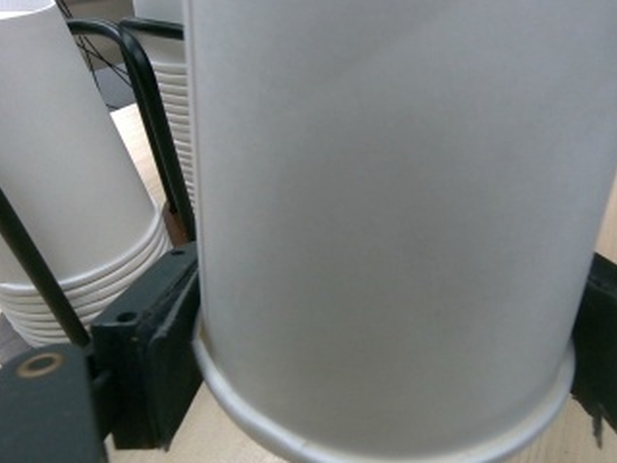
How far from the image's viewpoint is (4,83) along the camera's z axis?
0.441 ft

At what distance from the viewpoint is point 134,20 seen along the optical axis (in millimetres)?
194

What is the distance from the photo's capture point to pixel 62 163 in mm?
153

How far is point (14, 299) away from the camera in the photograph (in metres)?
0.170

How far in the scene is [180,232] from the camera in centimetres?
26.0

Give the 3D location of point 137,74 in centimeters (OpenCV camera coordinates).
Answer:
(-6.4, -5.9, 16.3)

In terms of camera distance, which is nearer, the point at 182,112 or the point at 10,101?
the point at 10,101

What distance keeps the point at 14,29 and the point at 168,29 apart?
67 mm

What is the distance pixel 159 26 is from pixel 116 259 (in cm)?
10.3

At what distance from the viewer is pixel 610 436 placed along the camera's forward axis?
0.161 meters

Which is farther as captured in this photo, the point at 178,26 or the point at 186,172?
the point at 186,172

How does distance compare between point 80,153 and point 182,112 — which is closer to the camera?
point 80,153

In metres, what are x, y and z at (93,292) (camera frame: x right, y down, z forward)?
(-0.086, 0.024, 0.175)

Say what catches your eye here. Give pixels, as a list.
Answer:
- cup (396, 211)

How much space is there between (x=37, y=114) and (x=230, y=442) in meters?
0.138

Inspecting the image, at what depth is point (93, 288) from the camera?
0.568 ft

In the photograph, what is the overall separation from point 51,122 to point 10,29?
28 millimetres

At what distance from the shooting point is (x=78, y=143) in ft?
0.512
